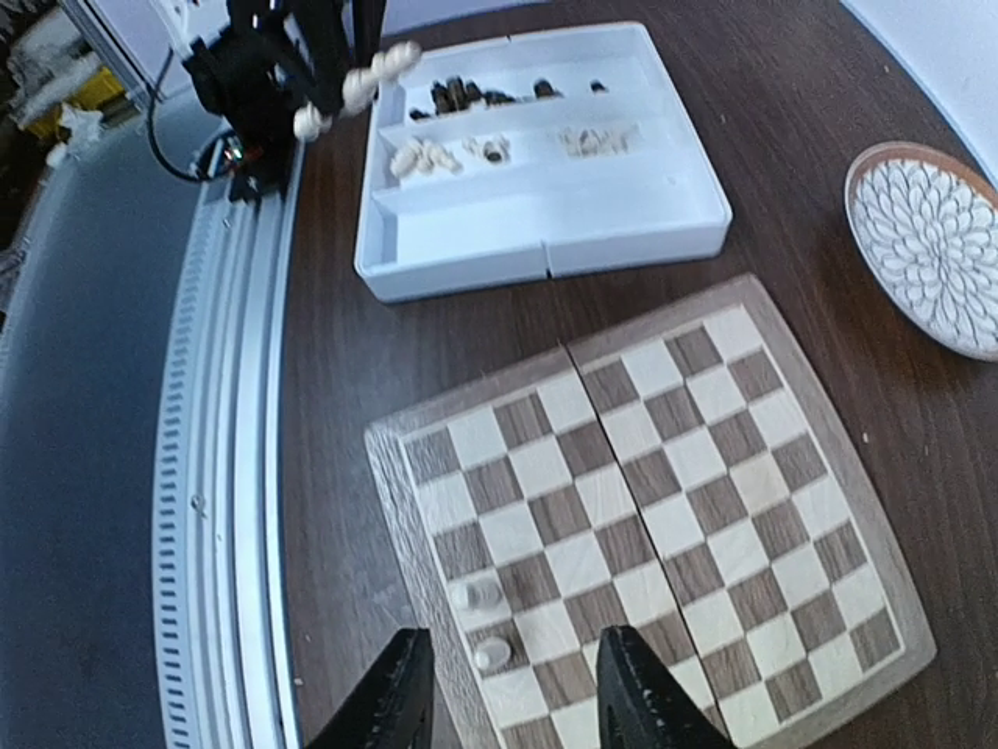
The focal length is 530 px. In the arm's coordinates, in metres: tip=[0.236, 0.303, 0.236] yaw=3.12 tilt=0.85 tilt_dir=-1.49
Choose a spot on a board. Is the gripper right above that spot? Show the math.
Board: at (657, 476)
Going straight down, the gripper lands at: (560, 618)
Gap right in the image ≈ 0.058 m
Gap up in the image ≈ 0.076 m
Image right, in the arm's axes = (cos(yaw), sin(yaw)) = (cos(3.12), sin(3.12)) = (-1.000, 0.022)
Image up, in the arm's axes = (-sin(yaw), cos(yaw)) = (-0.022, -1.000)
Move = gap right × image right + gap up × image up = 0.058 × (-1.000, 0.022) + 0.076 × (-0.022, -1.000) = (-0.060, -0.075) m
Target = tip + move = (0.236, 0.303) + (-0.060, -0.075) = (0.176, 0.228) m
Length of the move = √((-0.060)² + (-0.075)²) = 0.096 m
Lined up (within 0.02 m)? 0.096 ≥ 0.02, so no
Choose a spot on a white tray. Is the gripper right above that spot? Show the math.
White tray: at (546, 214)
Going straight down, the gripper lands at: (560, 618)
Gap right in the image ≈ 0.004 m
Gap up in the image ≈ 0.291 m
Image right, in the arm's axes = (cos(yaw), sin(yaw)) = (cos(3.12), sin(3.12)) = (-1.000, 0.022)
Image up, in the arm's axes = (-sin(yaw), cos(yaw)) = (-0.022, -1.000)
Move = gap right × image right + gap up × image up = 0.004 × (-1.000, 0.022) + 0.291 × (-0.022, -1.000) = (-0.010, -0.291) m
Target = tip + move = (0.236, 0.303) + (-0.010, -0.291) = (0.226, 0.012) m
Length of the move = √((-0.010)² + (-0.291)²) = 0.291 m
Lined up (within 0.02 m)? 0.291 ≥ 0.02, so no
